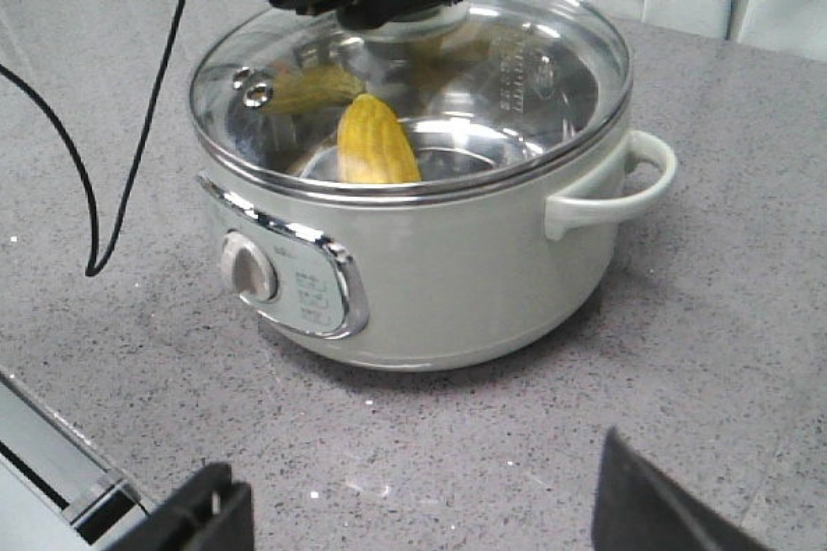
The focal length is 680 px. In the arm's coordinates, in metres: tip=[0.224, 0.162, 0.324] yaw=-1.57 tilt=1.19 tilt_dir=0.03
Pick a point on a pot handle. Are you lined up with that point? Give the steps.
Pot handle: at (566, 212)
Where the gripper would land if lowered vertically: below the image
Error right in the image ≈ 0.064 m
Error up in the image ≈ 0.200 m
Image right, in the arm's axes = (cos(yaw), sin(yaw)) = (cos(-1.57), sin(-1.57)) = (0.001, -1.000)
Image up, in the arm's axes = (-sin(yaw), cos(yaw)) = (1.000, 0.001)
Move = error right * image right + error up * image up = 0.064 * (0.001, -1.000) + 0.200 * (1.000, 0.001) = (0.200, -0.064) m
New position = tip + move = (0.224, 0.162) + (0.200, -0.064) = (0.424, 0.098) m
Distance to move = sqrt(0.200^2 + (-0.064)^2) = 0.210 m
Lined up (within 0.02 m)? 0.210 >= 0.02, so no
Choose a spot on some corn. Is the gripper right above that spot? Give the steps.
Corn: at (374, 149)
Where the gripper would land if lowered vertically: below the image
Error right in the image ≈ -0.030 m
Error up in the image ≈ 0.303 m
Image right, in the arm's axes = (cos(yaw), sin(yaw)) = (cos(-1.57), sin(-1.57)) = (0.001, -1.000)
Image up, in the arm's axes = (-sin(yaw), cos(yaw)) = (1.000, 0.001)
Move = error right * image right + error up * image up = -0.030 * (0.001, -1.000) + 0.303 * (1.000, 0.001) = (0.303, 0.030) m
New position = tip + move = (0.224, 0.162) + (0.303, 0.030) = (0.527, 0.192) m
Distance to move = sqrt(0.303^2 + 0.030^2) = 0.304 m
Lined up (within 0.02 m)? 0.304 >= 0.02, so no
